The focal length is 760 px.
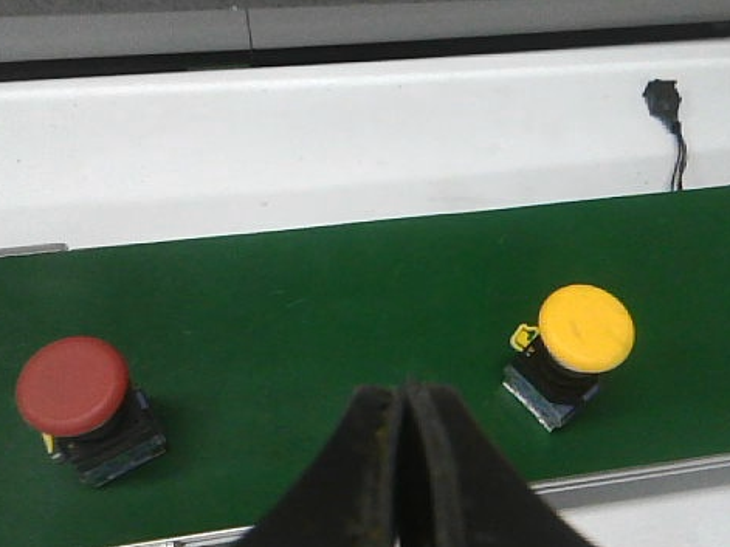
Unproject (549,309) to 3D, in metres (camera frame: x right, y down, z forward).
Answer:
(0.078, 0.015, 0.317)

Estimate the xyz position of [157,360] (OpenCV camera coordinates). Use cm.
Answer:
(-9.7, 4.1, 36.3)

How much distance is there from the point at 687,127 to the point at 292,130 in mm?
278

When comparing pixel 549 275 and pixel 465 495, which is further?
pixel 549 275

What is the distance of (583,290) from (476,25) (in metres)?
0.284

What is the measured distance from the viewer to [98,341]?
0.304 m

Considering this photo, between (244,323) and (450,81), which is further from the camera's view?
(450,81)

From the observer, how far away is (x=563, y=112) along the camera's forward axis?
0.531 metres

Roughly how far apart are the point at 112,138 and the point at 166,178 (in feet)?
0.160

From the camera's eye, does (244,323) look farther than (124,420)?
Yes

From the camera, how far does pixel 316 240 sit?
39.6cm

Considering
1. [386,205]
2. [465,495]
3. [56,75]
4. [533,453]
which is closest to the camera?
[465,495]

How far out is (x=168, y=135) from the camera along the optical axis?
1.672 feet

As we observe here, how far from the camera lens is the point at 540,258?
39.6 cm

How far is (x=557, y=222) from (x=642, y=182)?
134 millimetres

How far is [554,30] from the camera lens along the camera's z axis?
0.553 meters

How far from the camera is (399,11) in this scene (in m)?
0.514

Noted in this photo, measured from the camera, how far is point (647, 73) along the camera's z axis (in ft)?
1.810

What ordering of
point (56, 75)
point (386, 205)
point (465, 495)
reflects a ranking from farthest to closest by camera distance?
point (56, 75) > point (386, 205) > point (465, 495)

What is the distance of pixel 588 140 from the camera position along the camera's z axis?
1.708 feet

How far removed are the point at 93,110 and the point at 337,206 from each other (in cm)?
17.7

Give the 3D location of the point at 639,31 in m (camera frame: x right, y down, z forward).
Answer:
(0.208, -0.183, 0.566)

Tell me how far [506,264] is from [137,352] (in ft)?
0.615
